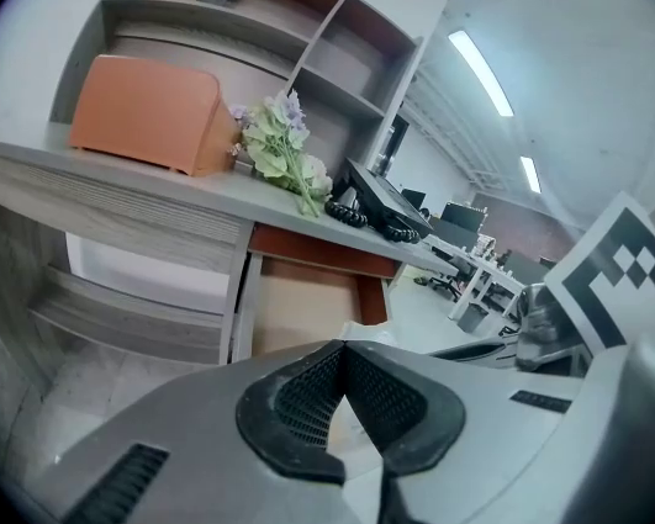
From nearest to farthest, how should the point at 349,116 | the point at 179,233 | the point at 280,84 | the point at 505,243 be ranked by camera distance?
the point at 179,233 < the point at 280,84 < the point at 349,116 < the point at 505,243

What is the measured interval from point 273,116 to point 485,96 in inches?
127.03

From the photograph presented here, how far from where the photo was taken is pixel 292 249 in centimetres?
20.0

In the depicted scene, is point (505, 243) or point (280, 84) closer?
point (280, 84)

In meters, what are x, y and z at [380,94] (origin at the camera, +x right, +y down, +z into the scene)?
(0.155, -0.522, 0.431)

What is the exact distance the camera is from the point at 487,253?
168.4 centimetres

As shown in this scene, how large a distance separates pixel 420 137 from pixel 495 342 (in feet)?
14.81

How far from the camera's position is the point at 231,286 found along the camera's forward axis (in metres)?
0.19

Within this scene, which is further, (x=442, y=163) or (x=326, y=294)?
(x=442, y=163)

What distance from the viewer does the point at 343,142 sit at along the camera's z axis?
52.0cm

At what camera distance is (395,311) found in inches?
72.26

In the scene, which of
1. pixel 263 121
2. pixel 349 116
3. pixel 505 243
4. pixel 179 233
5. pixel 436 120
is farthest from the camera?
pixel 505 243

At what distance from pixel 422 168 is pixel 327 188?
4338 mm

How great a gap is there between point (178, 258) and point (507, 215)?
234.23 inches

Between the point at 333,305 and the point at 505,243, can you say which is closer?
the point at 333,305

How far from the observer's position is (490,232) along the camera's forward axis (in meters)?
3.87

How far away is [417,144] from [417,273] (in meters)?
2.78

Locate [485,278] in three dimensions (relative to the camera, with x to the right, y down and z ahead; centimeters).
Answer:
(343.3, 41.5, 325.2)

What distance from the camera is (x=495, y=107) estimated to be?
148.7cm

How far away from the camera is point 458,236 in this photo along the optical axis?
2.01 metres

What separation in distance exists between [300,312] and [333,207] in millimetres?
146

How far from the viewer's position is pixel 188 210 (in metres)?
0.14

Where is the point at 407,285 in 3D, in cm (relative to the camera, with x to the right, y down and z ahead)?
(118.8, 36.4, 260.7)
